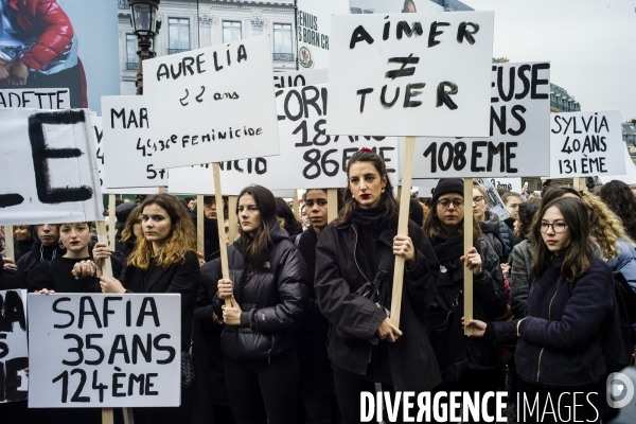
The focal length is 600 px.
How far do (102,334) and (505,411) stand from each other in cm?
322

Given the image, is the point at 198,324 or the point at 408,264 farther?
the point at 198,324

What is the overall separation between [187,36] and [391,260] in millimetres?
34296

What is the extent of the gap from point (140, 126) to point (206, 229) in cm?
112

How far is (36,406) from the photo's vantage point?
3.37 metres

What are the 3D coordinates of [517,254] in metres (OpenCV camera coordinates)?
(1.38, 0.30, 4.16)

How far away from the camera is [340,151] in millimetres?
4625

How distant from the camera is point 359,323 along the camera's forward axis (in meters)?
2.96

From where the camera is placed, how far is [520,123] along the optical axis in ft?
13.3

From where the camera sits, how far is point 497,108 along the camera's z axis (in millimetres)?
4090

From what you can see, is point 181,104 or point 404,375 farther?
point 181,104

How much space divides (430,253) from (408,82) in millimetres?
958

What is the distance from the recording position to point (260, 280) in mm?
3627

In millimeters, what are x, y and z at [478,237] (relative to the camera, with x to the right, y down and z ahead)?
(1059, 171, 3975)

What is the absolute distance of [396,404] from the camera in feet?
9.97

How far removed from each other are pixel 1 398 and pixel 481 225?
351cm

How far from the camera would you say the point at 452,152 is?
158 inches

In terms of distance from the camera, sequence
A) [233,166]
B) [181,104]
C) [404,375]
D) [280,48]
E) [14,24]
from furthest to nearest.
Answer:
1. [280,48]
2. [14,24]
3. [233,166]
4. [181,104]
5. [404,375]

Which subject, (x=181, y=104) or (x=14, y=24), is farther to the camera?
(x=14, y=24)

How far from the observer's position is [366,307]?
2984 millimetres

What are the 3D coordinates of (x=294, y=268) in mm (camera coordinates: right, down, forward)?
(-143, 340, 3611)

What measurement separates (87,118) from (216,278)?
1295mm

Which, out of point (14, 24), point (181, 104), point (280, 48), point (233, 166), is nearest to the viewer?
point (181, 104)
